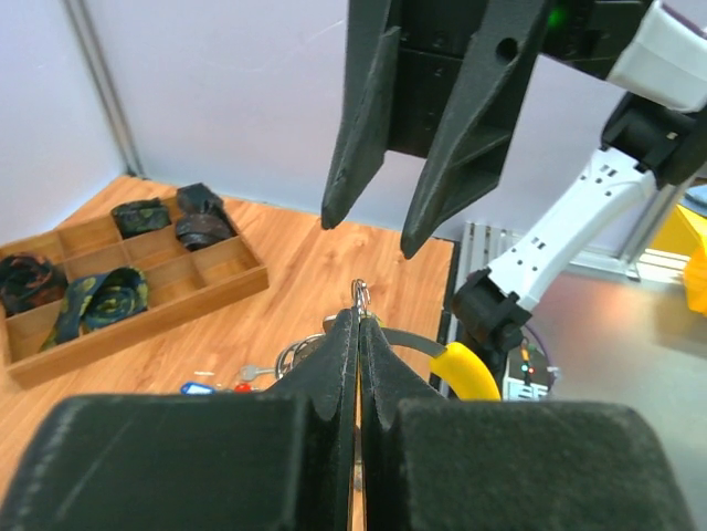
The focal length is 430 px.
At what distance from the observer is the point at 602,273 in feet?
2.494

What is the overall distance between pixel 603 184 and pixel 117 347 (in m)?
0.641

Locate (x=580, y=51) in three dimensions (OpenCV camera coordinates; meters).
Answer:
(0.129, -0.127, 0.250)

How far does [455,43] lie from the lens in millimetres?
180

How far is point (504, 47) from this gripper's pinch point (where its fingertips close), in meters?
0.112

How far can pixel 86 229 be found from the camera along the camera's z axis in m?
0.720

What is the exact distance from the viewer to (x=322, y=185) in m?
0.866

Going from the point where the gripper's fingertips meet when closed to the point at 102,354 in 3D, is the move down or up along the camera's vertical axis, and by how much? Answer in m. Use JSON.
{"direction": "down", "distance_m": 0.097}

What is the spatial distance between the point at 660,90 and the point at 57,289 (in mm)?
736

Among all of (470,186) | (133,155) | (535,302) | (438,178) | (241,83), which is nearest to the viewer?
(438,178)

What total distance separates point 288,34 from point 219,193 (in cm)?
38.3

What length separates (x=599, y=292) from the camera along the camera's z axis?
72.7 cm

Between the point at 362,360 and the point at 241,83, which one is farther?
the point at 241,83

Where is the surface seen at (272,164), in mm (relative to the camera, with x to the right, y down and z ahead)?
(-176, -210, 862)

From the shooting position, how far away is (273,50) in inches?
28.01

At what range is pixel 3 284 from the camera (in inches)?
22.92

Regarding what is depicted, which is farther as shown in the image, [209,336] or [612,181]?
[209,336]

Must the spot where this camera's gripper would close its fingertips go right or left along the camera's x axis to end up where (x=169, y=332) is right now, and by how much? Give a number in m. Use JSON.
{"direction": "left", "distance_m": 0.276}

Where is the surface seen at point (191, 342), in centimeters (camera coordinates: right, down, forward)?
(-24.1, 10.4, 61.3)

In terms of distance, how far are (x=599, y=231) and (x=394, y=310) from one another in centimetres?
31.0

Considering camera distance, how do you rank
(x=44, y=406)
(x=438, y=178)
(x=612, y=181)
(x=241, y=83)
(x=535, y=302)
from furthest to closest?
(x=241, y=83), (x=44, y=406), (x=535, y=302), (x=612, y=181), (x=438, y=178)

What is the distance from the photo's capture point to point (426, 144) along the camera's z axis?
212 mm

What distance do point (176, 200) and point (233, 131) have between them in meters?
0.188

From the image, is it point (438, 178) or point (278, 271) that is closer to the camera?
point (438, 178)

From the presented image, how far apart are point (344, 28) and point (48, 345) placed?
0.626m

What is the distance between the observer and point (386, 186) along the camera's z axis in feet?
2.726

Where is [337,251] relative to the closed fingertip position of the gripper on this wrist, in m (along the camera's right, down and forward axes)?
(-0.040, -0.050, 0.617)
